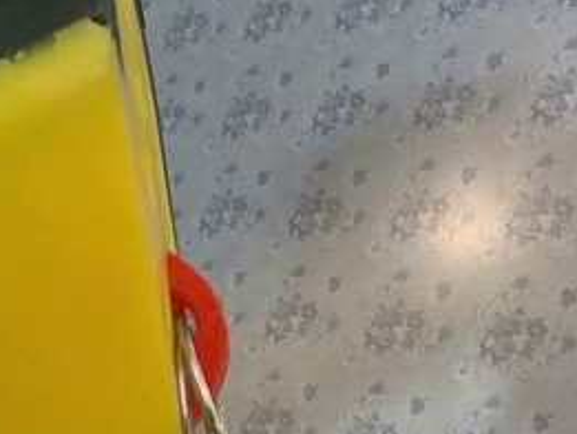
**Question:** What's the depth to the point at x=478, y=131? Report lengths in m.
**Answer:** About 0.675 m

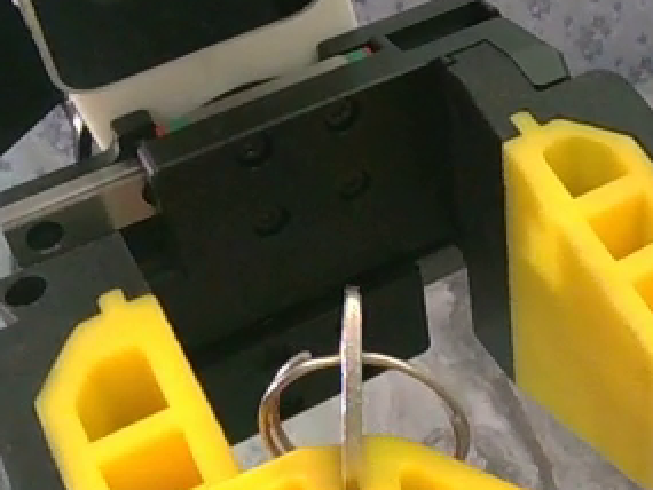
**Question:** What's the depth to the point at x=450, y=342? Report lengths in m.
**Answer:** About 0.652 m

